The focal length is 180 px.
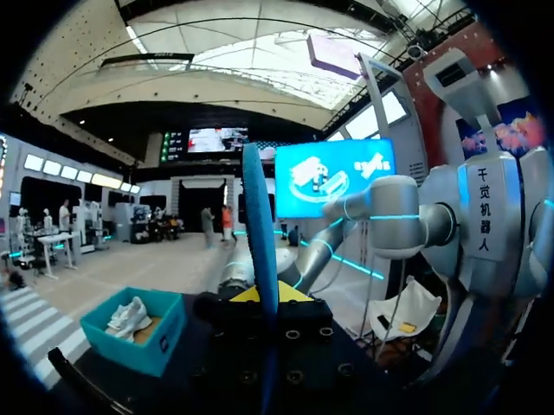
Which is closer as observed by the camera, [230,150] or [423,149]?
[423,149]

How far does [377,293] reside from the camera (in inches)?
90.39

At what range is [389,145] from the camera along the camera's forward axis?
1203 mm

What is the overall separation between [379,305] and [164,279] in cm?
345.1

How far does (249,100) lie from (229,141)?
206.5 cm

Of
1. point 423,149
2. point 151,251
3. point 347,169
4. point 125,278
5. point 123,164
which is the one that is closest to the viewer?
point 347,169

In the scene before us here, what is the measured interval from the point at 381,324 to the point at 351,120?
368.2 cm

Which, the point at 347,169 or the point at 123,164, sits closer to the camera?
the point at 347,169

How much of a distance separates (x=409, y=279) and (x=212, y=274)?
340.6cm

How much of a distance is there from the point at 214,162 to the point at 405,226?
7.396 m

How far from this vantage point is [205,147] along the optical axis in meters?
6.565

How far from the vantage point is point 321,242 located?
0.555 m

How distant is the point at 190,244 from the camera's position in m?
5.770

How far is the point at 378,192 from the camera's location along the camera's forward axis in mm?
339

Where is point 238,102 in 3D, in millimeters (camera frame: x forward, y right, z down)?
(5211, -1221, -3626)

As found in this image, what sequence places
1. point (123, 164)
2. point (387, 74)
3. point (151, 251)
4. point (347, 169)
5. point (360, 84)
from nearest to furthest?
point (347, 169) → point (387, 74) → point (360, 84) → point (151, 251) → point (123, 164)

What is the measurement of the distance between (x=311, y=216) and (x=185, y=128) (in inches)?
282.54

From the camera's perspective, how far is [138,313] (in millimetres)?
474

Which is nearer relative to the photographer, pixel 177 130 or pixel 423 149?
pixel 423 149

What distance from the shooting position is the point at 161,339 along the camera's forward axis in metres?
0.373

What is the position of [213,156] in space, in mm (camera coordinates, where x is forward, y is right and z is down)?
(6761, -2461, -2218)

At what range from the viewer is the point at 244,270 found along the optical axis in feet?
1.458

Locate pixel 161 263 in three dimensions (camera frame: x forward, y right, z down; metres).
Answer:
(3.733, -2.783, 1.258)
